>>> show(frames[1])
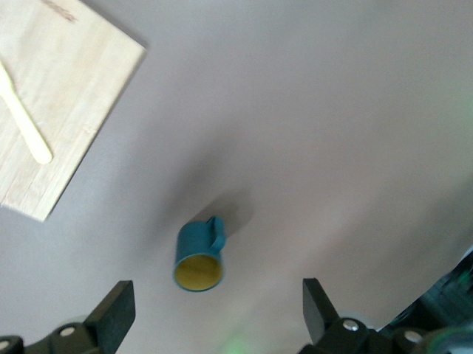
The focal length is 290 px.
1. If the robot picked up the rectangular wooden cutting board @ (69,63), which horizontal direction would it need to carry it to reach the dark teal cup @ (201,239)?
Right
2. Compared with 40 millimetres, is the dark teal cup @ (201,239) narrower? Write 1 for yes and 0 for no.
0
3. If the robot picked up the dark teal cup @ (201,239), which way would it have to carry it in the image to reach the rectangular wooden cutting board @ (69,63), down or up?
Up
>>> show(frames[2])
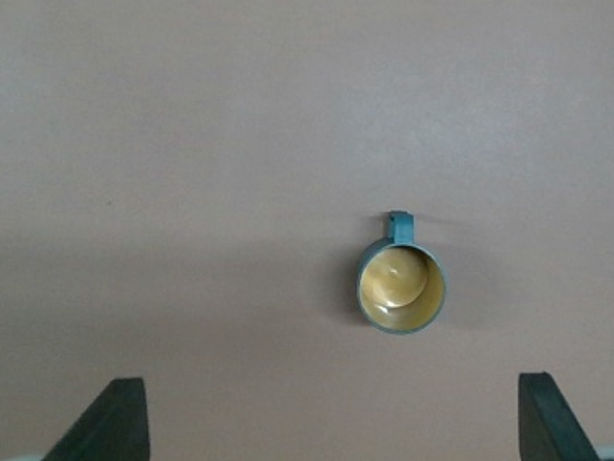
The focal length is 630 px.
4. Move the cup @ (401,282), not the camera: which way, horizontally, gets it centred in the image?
Left
